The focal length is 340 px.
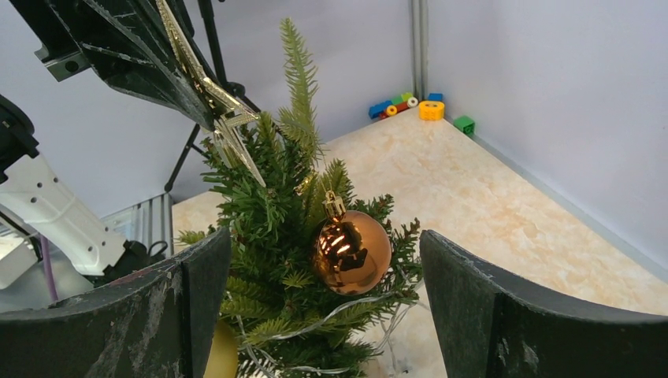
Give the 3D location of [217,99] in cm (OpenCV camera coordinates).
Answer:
(-5.3, -4.1, 15.3)

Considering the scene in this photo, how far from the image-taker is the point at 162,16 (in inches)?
5.68

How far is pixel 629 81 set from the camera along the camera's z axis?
0.458m

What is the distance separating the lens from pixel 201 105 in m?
0.151

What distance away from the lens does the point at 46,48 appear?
17.2 centimetres

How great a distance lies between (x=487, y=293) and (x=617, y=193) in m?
0.609

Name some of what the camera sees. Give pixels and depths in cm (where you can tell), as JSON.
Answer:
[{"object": "copper ball", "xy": [350, 250], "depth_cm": 18.0}, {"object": "thin gold star", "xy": [224, 114], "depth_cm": 15.8}, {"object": "clear light string", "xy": [339, 309]}]

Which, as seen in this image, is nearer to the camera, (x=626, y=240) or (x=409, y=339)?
(x=409, y=339)

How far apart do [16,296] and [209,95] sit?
2.798ft

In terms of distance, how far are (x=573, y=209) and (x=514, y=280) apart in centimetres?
63.6

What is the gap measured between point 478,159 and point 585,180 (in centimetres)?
20.1

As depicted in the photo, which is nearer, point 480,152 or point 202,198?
point 480,152

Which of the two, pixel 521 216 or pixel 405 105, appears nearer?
pixel 521 216

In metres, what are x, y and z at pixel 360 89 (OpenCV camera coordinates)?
(0.068, -0.267, 0.891)

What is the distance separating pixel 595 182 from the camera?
0.566m

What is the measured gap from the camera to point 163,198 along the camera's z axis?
0.847 metres

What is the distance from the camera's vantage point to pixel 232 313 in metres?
0.185

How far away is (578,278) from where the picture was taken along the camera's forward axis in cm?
51.1
